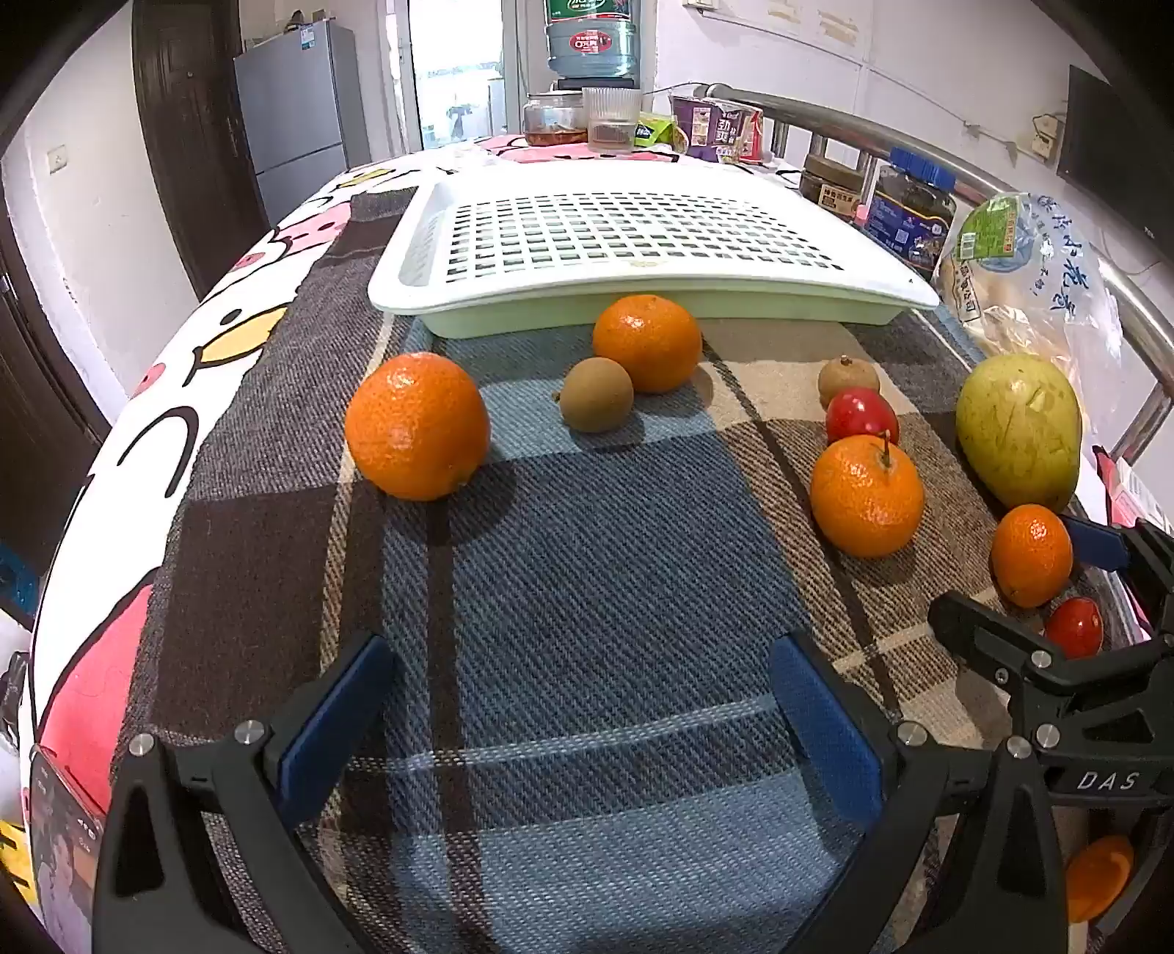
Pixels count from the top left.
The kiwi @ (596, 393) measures 1 inch across.
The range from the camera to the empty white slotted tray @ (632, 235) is 10 inches.
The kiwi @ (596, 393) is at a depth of 6 inches.
